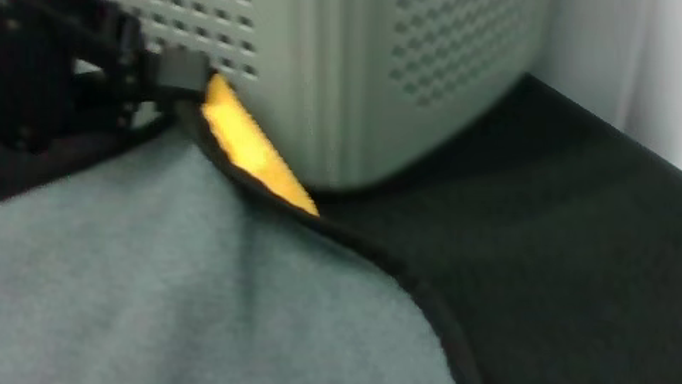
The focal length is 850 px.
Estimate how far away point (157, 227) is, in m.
0.326
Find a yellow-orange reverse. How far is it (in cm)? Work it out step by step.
Position in the image: (251, 150)
Endpoints: (235, 166), (269, 141)
Apparent size = sqrt((269 - 235)**2 + (166 - 141)**2) = 42 px
True size ~ 1.7 cm
Distance from the camera = focal length * true size / apparent size = 850 * 1.7 / 42 = 34.4 cm
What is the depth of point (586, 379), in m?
0.296
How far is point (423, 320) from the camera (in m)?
0.308
